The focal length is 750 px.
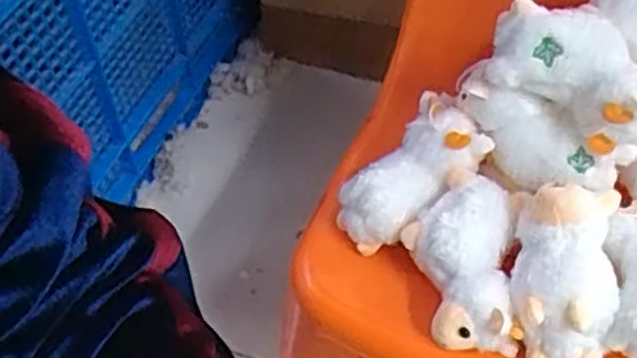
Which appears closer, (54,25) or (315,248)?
(315,248)

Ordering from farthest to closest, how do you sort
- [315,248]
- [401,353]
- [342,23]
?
1. [342,23]
2. [315,248]
3. [401,353]

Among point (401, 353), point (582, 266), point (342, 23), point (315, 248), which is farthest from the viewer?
point (342, 23)

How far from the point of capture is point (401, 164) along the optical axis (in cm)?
55.5

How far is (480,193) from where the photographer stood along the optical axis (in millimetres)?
536

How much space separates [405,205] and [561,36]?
157 mm

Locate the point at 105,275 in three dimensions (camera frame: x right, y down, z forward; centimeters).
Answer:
(-9.4, 4.2, 33.0)

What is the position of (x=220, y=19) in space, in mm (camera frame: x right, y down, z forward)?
(-144, -234, 1101)

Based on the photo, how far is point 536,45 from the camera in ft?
1.656

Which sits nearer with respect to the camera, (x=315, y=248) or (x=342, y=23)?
(x=315, y=248)

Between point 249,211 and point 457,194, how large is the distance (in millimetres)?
512

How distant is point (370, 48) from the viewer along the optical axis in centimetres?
104.4

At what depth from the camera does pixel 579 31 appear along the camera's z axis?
505mm

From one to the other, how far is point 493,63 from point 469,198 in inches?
3.75

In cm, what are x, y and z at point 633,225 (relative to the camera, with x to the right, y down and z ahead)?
(21.1, 3.1, 50.9)

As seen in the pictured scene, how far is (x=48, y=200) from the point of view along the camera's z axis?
310mm

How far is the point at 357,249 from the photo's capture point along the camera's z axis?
57.6 cm

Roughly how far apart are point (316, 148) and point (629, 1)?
1.762 ft

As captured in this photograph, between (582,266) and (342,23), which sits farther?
(342,23)

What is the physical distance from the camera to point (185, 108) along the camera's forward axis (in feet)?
3.391

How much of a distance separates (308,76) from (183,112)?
200mm

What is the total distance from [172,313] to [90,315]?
3.9 cm

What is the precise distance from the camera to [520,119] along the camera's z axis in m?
0.539
